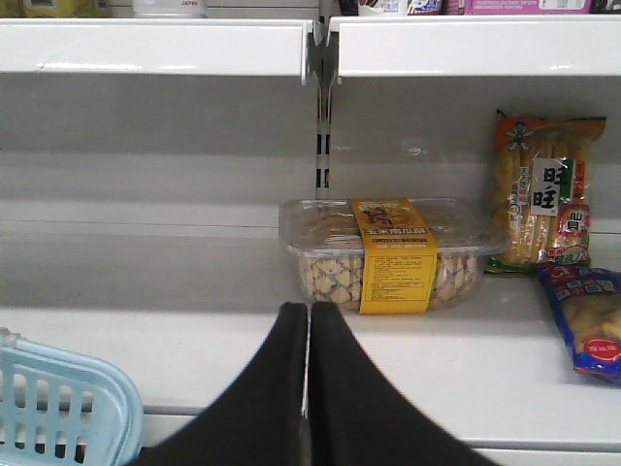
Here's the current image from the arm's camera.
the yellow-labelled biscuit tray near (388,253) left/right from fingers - right 8 cm
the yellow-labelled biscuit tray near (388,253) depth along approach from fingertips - 33 cm
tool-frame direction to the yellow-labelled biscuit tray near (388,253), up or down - down
